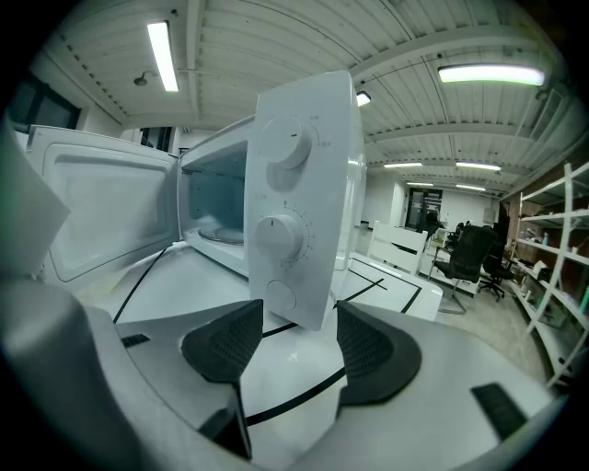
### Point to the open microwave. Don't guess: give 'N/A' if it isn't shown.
[300, 184]

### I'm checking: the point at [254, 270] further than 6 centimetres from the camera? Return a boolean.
true

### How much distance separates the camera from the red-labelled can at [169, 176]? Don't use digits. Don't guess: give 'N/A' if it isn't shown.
N/A

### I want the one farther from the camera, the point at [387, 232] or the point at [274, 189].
the point at [387, 232]

